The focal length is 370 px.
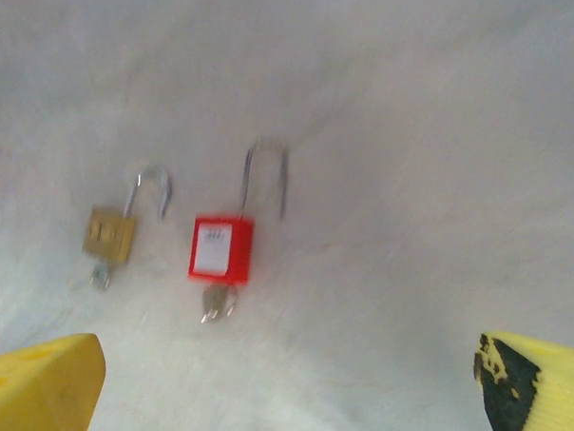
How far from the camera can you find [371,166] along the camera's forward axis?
0.779 ft

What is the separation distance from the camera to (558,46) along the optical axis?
204mm

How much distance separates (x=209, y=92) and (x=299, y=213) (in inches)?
5.21

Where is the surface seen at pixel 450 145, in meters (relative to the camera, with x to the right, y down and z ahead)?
(0.096, -0.041, 0.219)

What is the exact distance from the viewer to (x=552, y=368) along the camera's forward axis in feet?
0.233

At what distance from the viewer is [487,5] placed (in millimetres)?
223

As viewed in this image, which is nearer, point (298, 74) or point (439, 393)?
point (439, 393)

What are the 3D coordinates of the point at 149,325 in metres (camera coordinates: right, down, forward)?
(-0.108, 0.087, 0.292)

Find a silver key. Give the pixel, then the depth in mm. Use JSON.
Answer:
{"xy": [216, 303], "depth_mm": 269}

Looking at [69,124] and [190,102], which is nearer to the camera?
[190,102]

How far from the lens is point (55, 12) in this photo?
42.0cm

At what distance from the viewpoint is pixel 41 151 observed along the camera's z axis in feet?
1.276

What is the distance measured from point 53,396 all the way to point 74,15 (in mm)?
457

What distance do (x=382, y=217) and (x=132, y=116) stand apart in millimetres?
245

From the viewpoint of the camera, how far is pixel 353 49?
10.05 inches

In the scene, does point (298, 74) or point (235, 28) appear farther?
point (235, 28)

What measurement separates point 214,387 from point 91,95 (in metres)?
0.301

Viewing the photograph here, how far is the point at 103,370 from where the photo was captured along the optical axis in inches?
3.75
